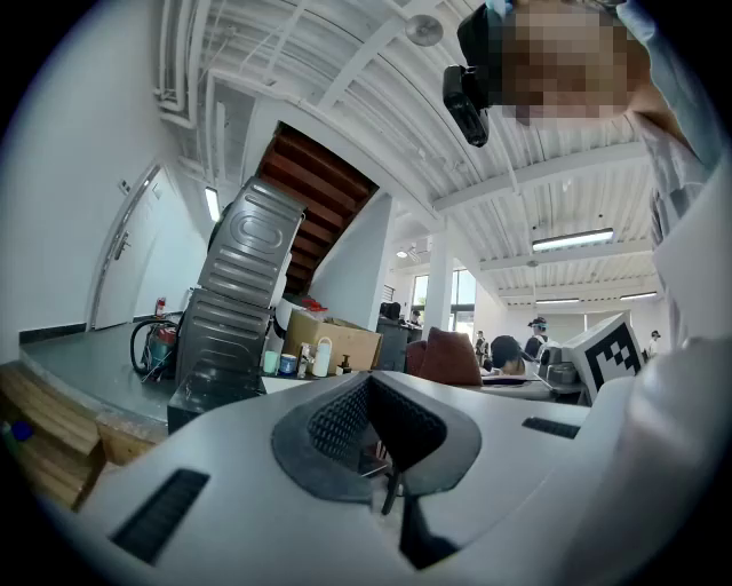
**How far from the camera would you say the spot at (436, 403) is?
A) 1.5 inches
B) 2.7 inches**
B) 2.7 inches

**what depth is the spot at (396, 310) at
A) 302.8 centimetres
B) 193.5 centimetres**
B) 193.5 centimetres

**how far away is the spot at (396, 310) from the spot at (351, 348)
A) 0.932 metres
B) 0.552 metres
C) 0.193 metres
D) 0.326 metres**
A) 0.932 metres

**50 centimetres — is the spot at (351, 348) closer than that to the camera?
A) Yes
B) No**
B) No

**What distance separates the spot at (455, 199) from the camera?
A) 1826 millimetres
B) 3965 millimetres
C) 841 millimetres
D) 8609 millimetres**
A) 1826 millimetres

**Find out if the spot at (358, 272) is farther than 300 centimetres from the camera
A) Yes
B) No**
B) No

